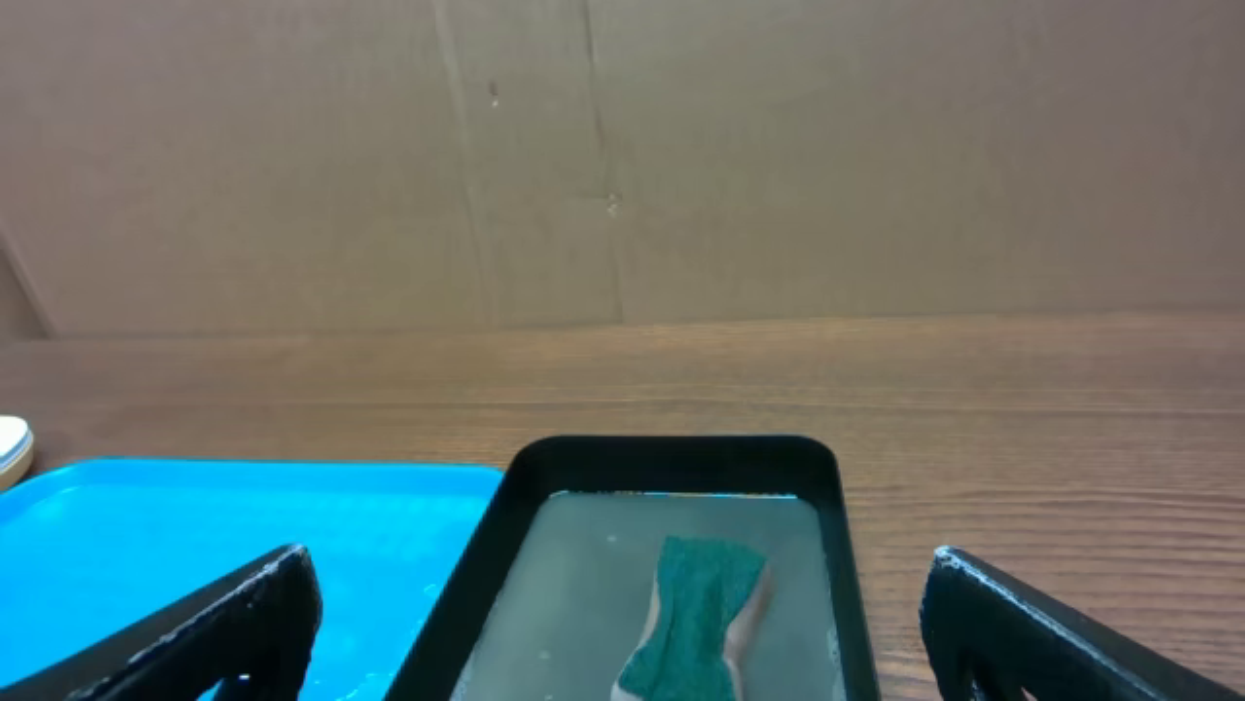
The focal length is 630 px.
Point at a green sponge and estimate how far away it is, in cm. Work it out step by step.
Pixel: (707, 604)
Edges: (649, 615), (747, 640)
Apparent size = √((747 − 649)² + (640 − 615)²) = 101 px
Actual size ≈ 4.4 cm
Depth = focal length × actual size ÷ apparent size = 630 × 4.4 ÷ 101 = 27.4 cm
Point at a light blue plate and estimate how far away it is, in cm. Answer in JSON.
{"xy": [127, 528], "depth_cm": 43.3}
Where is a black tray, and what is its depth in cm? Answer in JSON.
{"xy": [775, 466], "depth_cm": 37.5}
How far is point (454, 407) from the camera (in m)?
0.539
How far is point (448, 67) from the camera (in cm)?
58.5
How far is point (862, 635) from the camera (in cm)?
26.0
